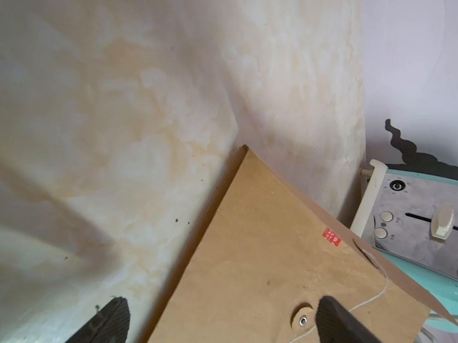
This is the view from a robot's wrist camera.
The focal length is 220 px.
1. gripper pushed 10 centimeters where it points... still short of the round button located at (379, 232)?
yes
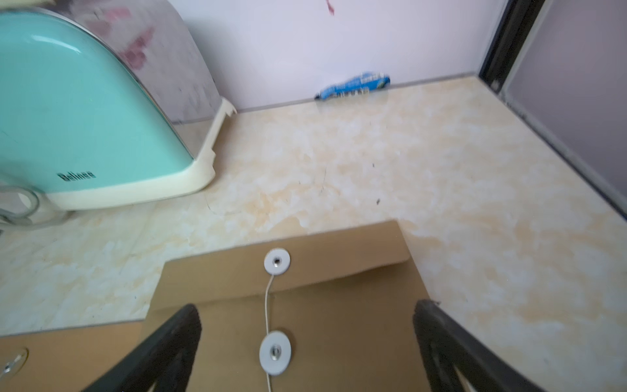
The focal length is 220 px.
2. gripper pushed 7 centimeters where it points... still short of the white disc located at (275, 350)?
no
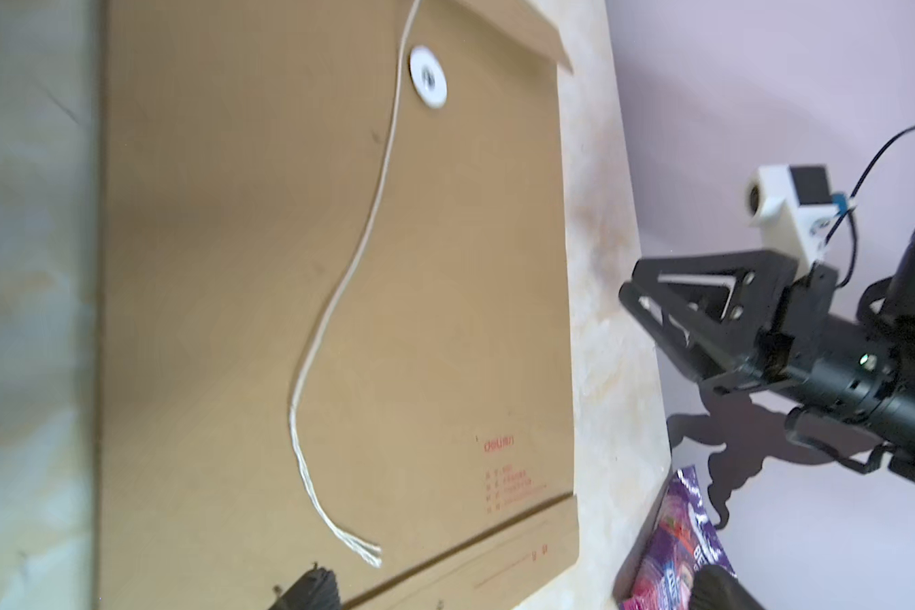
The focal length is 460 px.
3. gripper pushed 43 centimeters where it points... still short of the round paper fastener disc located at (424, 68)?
no
